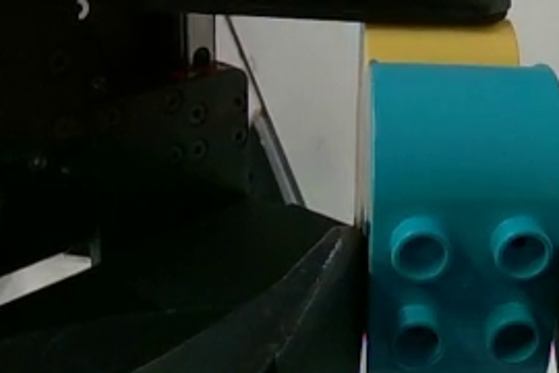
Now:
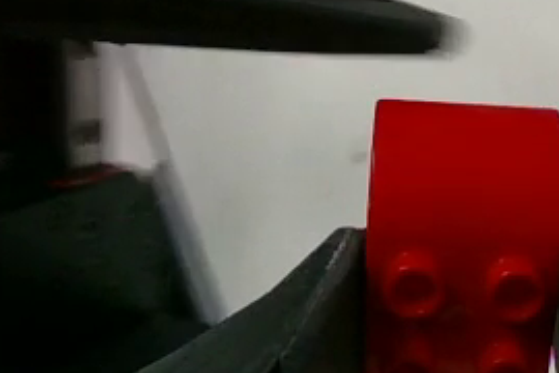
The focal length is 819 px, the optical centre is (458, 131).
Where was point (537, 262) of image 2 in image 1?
moved
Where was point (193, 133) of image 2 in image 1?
[289, 84]
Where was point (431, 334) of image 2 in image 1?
moved
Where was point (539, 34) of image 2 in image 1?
out of view
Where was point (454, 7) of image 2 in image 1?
out of view
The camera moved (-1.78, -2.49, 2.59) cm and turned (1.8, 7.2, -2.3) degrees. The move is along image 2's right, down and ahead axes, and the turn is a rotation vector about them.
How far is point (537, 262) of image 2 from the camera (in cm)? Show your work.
In image 1: it moved, so can't triangulate
Depth ≈ 12.6 cm
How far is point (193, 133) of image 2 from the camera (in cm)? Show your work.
In image 1: (289, 84)
Lens distortion: small
Corrected for the turn = (289, 84) rotated by (-1.8, -7.2, 2.3) degrees = (180, 100)
Parallax in y = 100 - 133 = -33 px
Pixels from centre = 100 - 131 = -31 px
Depth = (focal length * move down - pixels from centre * move ahead) / parallax = (819 * (-2.49) - (-31) * 2.59) / (-33) = (-2039.31 - (-80.29)) / (-33) = -1959.02 / (-33) = 59.4 cm
